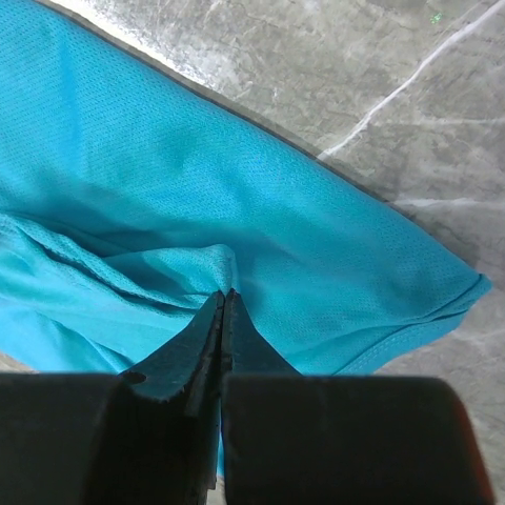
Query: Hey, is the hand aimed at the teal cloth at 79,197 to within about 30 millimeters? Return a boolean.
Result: False
